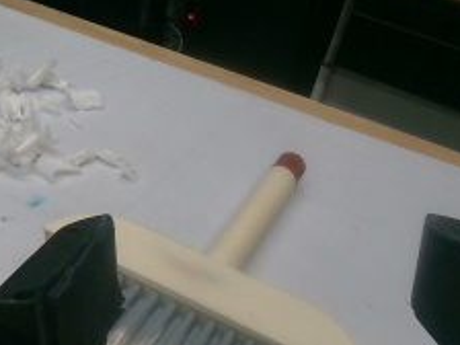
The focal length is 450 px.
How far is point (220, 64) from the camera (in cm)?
190.5
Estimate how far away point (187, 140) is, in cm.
35.7
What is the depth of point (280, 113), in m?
0.439
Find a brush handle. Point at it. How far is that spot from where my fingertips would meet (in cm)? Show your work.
Where the fingertips would meet: at (266, 255), depth: about 11.2 cm
Brush handle: at (237, 243), depth: about 26.3 cm
Ahead = object depth - fingertip depth = 26.3 - 11.2 = 15.1 cm
Right of the fingertips: about -0.5 cm
Down from the fingertips: about 0.1 cm
Straight-line distance = sqrt(ahead^2 + right^2 + down^2) = sqrt(15.1^2 + (-0.5)^2 + 0.1^2) = 15.1 cm
